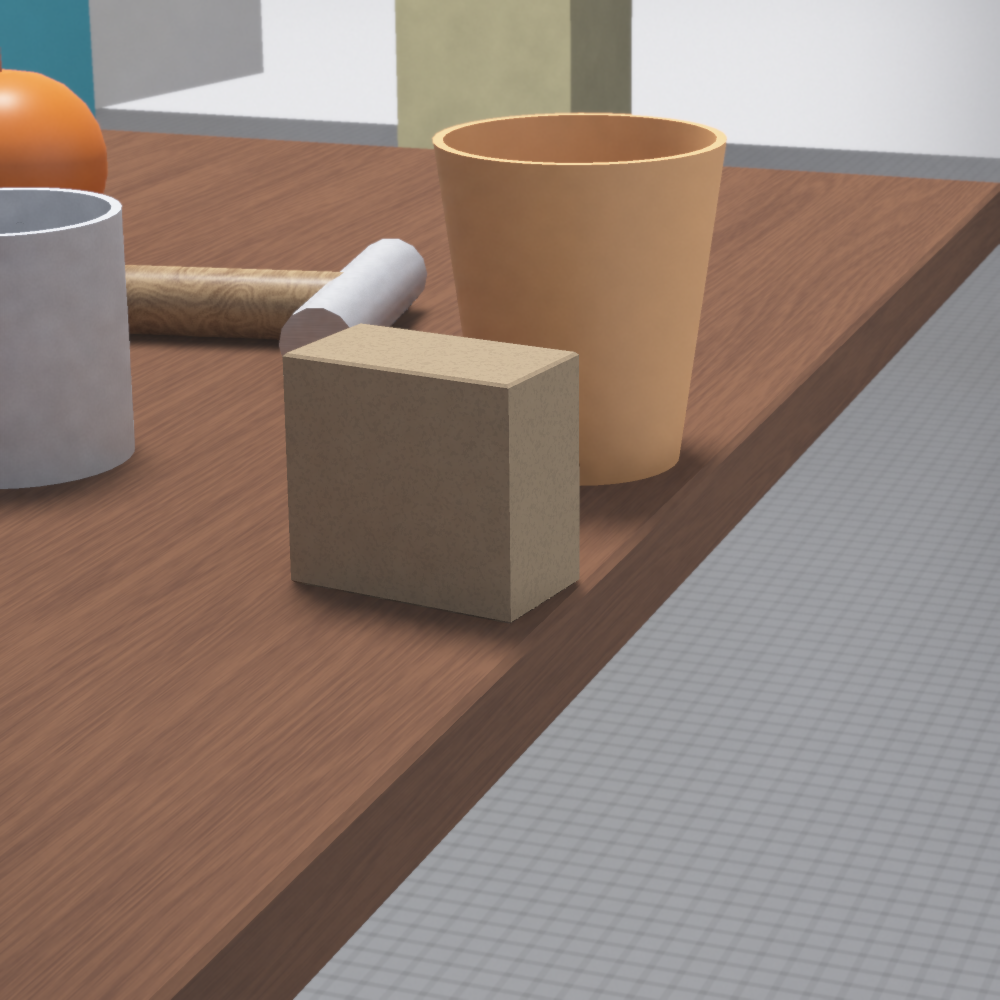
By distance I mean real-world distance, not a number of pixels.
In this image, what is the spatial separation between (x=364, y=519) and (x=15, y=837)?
15.9cm

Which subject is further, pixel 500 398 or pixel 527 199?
pixel 527 199

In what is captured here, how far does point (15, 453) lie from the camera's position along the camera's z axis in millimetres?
764

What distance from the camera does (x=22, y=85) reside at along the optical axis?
3.389 ft

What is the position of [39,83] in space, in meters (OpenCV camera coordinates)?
(-0.185, -0.168, 1.039)

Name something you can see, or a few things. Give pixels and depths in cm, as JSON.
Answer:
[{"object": "mug", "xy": [62, 337], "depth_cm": 76.0}]

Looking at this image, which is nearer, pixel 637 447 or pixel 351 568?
pixel 351 568

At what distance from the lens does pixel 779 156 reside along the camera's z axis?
17.151ft

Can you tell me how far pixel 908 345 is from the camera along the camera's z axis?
148.84 inches

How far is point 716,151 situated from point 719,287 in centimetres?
26.0

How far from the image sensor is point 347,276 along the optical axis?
911 mm

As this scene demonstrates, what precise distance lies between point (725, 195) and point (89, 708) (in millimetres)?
632

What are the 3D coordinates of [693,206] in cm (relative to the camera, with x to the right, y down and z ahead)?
(5.6, -8.4, 74.2)

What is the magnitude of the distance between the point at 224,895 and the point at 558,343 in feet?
0.896

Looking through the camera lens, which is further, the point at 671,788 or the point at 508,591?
the point at 671,788

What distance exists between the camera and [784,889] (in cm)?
211.4

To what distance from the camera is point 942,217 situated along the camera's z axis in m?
1.124

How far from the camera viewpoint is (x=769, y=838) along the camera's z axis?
220.6 centimetres
